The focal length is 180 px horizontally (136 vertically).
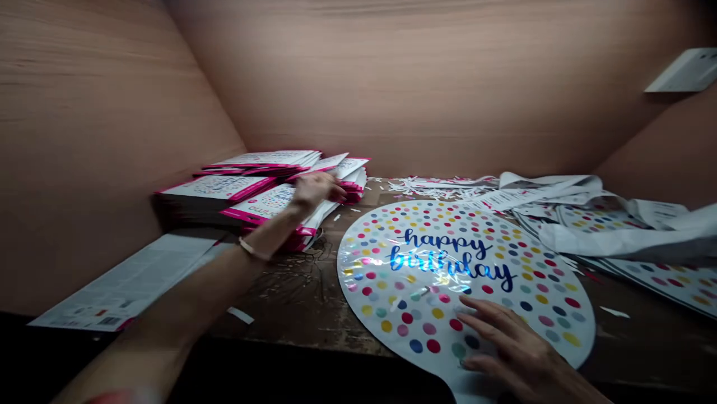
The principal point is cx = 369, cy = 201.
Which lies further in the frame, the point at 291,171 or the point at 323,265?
the point at 291,171

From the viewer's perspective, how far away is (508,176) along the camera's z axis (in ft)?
1.906

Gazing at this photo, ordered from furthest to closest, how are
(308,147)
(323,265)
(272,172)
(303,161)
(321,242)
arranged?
(308,147) → (303,161) → (272,172) → (321,242) → (323,265)

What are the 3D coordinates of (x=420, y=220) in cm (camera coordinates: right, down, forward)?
(13.2, 6.5, 45.6)

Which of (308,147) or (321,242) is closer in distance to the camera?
(321,242)

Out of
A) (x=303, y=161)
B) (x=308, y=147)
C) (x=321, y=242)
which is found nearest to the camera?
(x=321, y=242)

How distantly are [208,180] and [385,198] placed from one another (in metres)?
0.461

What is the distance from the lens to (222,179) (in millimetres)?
426

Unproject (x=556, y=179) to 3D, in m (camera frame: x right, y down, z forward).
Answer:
(0.603, -0.094, 0.567)

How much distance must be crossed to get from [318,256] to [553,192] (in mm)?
701

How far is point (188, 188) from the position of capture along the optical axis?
38.2cm

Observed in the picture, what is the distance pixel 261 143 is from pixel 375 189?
0.479m

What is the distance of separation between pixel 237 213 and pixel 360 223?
260 millimetres

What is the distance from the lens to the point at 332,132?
1.966 ft

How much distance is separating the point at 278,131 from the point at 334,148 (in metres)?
0.208

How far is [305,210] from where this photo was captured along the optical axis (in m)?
0.258

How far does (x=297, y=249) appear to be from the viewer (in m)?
0.377

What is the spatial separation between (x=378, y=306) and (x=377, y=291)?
27mm

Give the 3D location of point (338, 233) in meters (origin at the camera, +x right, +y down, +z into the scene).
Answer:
(-0.074, 0.102, 0.420)

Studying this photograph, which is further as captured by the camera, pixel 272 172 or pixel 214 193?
pixel 272 172

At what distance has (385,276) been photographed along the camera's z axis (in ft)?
1.055

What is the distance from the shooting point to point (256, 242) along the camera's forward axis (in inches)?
8.79

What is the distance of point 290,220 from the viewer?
24.8 cm
